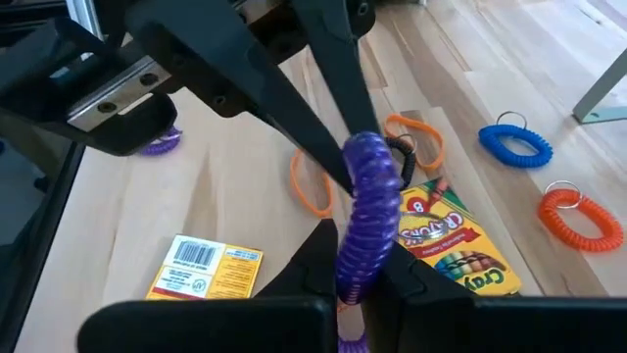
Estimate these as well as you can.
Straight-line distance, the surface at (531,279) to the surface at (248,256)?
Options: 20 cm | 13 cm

20 cm

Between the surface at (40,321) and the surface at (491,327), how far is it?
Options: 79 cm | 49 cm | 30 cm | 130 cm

30 cm

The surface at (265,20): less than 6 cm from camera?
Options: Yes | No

No

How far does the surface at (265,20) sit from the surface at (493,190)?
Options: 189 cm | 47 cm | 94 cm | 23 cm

23 cm

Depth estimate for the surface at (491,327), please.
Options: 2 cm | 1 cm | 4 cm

4 cm

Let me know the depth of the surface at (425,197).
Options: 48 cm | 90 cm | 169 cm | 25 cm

25 cm

